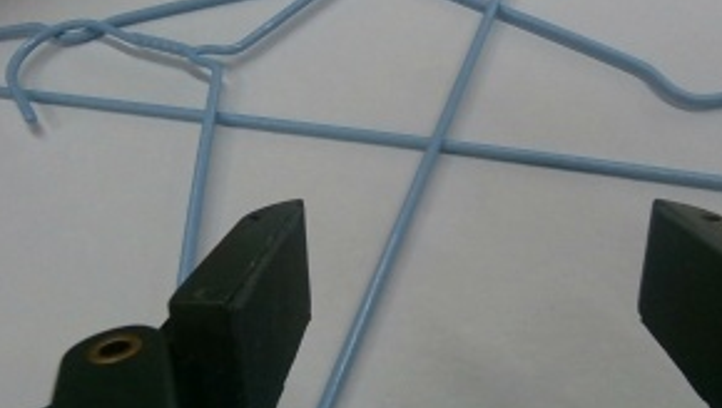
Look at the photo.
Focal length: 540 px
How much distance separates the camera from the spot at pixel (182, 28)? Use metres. Estimated at 0.265 m.
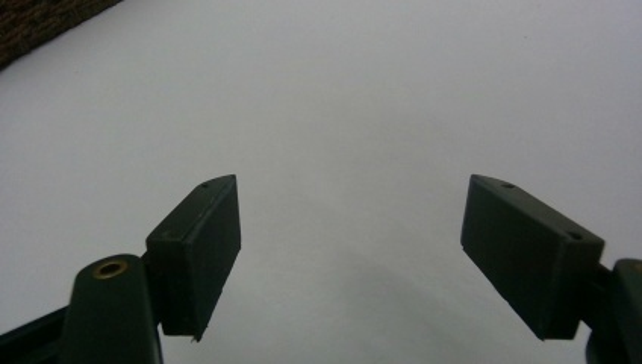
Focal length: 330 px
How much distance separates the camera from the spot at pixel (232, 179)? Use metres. Estimated at 0.095 m.
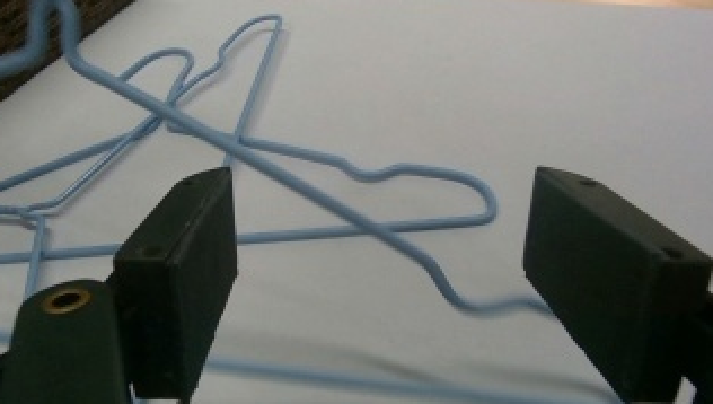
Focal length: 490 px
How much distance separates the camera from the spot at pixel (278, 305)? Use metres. Estimated at 0.225 m.
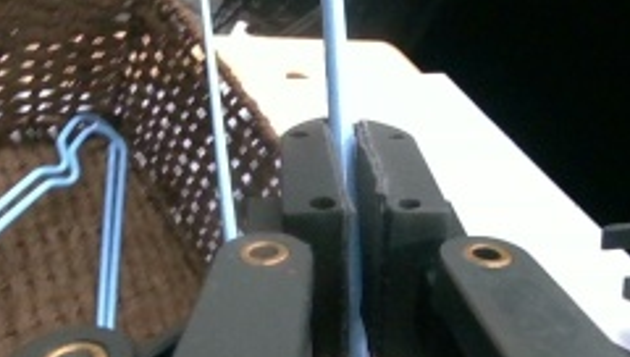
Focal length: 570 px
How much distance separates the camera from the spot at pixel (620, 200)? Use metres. Estimated at 1.249 m.
